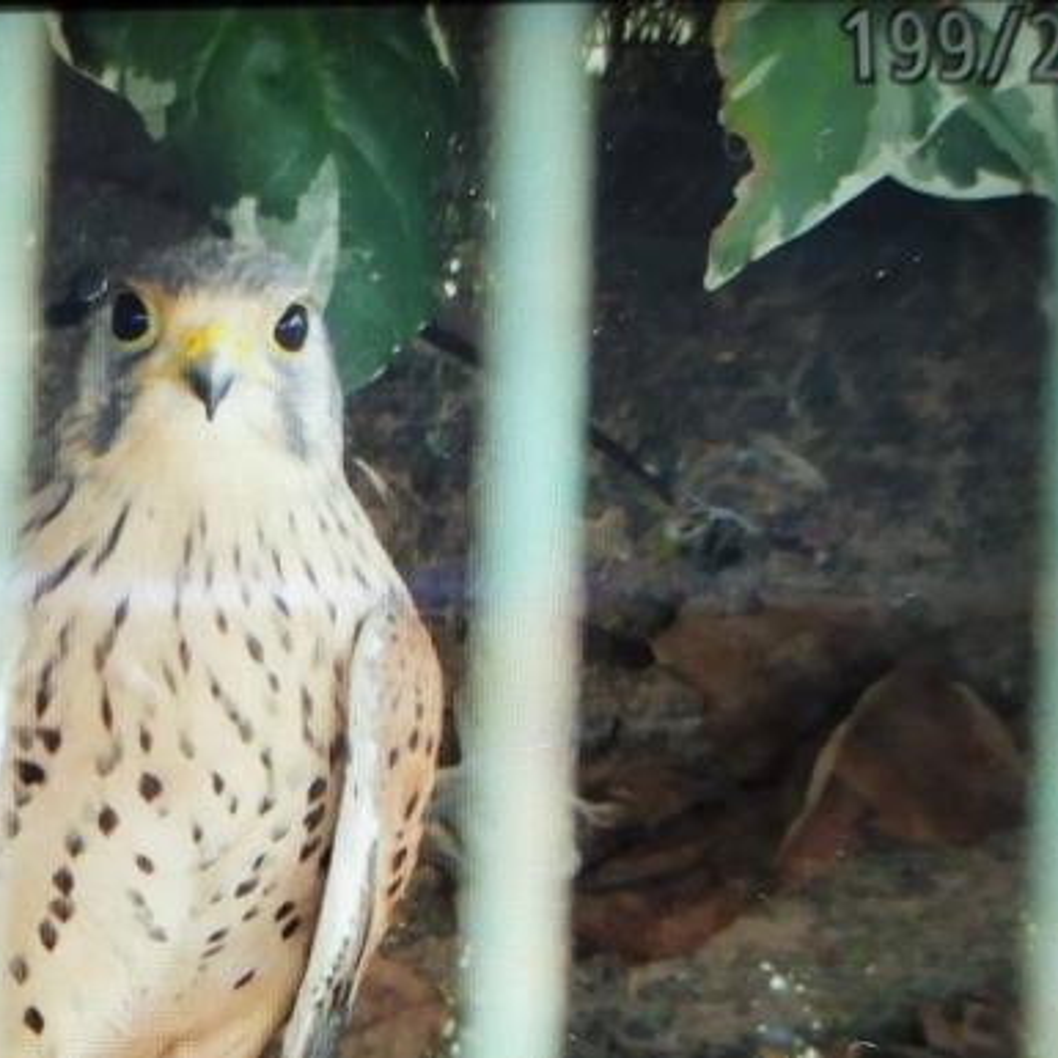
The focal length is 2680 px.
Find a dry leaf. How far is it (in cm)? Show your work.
Location: (908, 773)
Edges: (779, 856), (1001, 721)
Span in the image = √((1001 − 779)² + (856 − 721)²) = 260 px
Physical span ≈ 5.0 cm
Distance from the camera = focal length × physical span / span in the image = 2680 × 5.0 / 260 = 51.5 cm
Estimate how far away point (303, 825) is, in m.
0.515
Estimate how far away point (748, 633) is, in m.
0.519
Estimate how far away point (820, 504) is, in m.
0.521
